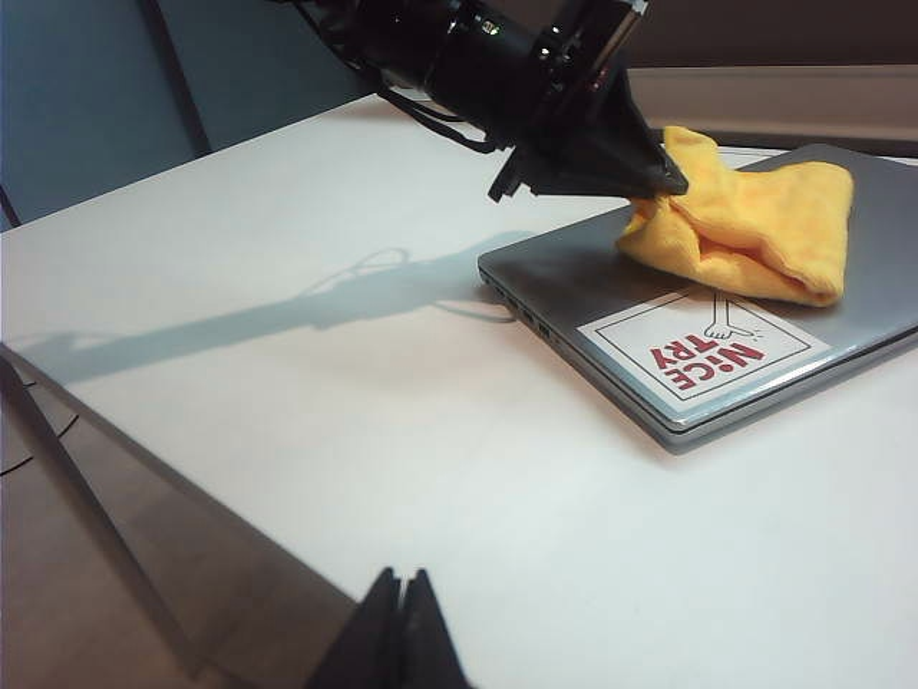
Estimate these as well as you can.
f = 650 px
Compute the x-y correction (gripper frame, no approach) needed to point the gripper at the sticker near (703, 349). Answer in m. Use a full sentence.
The sideways and vertical offset from the gripper's axis to the sticker near (703, 349) is 0.127 metres right and 0.099 metres down.
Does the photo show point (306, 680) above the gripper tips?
No.
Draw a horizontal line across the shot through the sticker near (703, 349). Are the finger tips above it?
No.
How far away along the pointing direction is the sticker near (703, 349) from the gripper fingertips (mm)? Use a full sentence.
For the fingertips to be even with the sticker near (703, 349), the arm must advance 227 millimetres.
